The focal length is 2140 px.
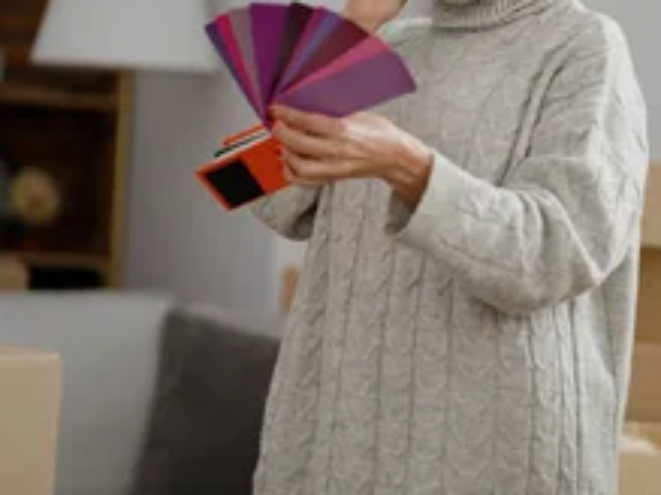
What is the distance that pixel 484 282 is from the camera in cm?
175

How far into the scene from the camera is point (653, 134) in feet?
12.5

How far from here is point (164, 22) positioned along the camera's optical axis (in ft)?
14.9

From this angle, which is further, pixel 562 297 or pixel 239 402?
pixel 239 402

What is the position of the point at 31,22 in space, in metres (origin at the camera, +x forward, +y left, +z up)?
(5.72, 0.79, 0.60)

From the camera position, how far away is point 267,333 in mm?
3162

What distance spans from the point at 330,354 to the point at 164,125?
10.6 feet

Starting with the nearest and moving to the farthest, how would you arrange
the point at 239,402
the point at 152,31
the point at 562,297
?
the point at 562,297 → the point at 239,402 → the point at 152,31

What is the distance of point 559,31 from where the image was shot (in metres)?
1.91

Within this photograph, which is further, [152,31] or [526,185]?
[152,31]

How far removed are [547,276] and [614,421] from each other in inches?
8.4

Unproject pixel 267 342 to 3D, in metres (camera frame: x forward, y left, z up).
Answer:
(3.12, 0.09, -0.14)

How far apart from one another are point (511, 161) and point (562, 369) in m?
0.19

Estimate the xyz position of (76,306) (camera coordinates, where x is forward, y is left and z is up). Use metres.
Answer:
(3.30, 0.39, -0.09)

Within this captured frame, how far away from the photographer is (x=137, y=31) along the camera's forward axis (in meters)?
4.52

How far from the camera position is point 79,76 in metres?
5.68

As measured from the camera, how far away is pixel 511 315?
184 centimetres

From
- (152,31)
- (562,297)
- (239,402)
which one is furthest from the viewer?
(152,31)

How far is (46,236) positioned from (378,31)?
3.70 meters

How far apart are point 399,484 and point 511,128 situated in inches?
12.9

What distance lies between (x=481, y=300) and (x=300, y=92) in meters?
0.26

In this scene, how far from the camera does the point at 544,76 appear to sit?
1893 mm

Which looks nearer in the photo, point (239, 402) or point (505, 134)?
point (505, 134)
